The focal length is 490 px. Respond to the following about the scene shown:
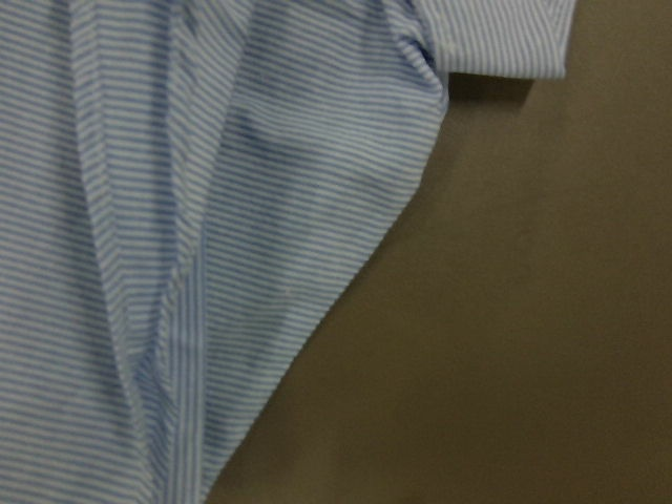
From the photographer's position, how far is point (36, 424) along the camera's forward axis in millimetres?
141

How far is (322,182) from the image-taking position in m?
0.16

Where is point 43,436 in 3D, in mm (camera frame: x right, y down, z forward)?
(-86, 54, 141)

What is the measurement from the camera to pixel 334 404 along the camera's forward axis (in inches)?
6.55

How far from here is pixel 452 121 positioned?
17.0 cm

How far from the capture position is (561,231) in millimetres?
179

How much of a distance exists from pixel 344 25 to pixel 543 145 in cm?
8.2

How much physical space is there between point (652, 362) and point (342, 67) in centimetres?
16.2

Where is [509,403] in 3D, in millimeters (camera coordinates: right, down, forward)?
(63, 56, 179)

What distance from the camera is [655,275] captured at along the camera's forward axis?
0.19 metres

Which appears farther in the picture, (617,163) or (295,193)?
(617,163)

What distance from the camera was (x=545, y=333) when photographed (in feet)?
0.59

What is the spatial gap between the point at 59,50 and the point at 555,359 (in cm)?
19.6

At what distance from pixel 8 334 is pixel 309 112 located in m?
0.11

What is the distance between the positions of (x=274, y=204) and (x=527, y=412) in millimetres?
120

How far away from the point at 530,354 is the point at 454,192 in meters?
0.07

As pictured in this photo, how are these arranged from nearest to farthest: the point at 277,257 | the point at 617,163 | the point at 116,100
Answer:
1. the point at 116,100
2. the point at 277,257
3. the point at 617,163

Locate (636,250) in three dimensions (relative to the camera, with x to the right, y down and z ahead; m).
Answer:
(0.114, 0.000, 0.185)

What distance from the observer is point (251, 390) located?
160 millimetres

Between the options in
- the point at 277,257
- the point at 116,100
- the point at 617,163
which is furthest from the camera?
the point at 617,163

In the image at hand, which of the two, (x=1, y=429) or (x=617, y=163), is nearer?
(x=1, y=429)

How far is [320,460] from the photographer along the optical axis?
0.547 feet

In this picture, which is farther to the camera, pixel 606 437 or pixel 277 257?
pixel 606 437
